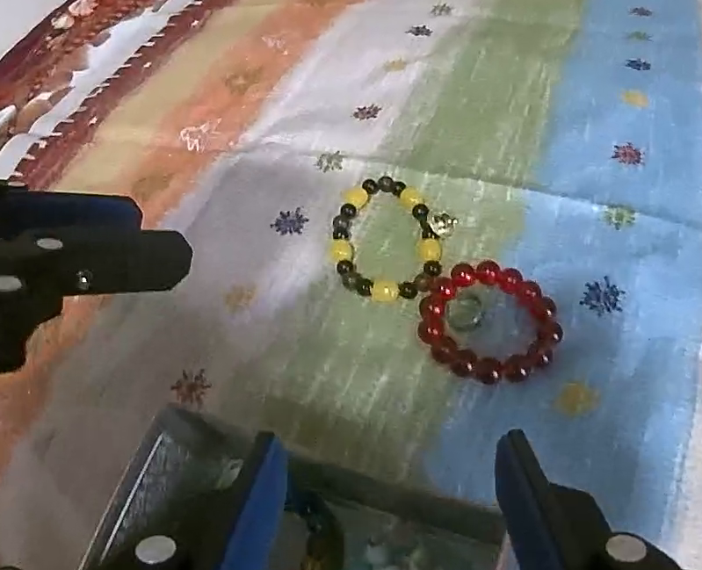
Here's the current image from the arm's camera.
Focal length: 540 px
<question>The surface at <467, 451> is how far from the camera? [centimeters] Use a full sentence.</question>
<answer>From the viewpoint of this photo, the surface at <467, 451> is 23 centimeters away.</answer>
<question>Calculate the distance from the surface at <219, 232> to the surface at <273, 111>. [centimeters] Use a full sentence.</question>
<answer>Taking depth into account, the surface at <219, 232> and the surface at <273, 111> are 13 centimeters apart.</answer>
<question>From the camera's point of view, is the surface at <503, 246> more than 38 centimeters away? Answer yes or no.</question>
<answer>No.</answer>
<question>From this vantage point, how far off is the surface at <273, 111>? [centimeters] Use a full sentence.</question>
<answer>The z-distance from the camera to the surface at <273, 111> is 42 centimeters.</answer>
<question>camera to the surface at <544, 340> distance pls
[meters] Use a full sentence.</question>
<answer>The surface at <544, 340> is at a depth of 0.26 meters.</answer>
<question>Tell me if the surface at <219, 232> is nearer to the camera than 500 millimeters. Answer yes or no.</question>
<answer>Yes.</answer>
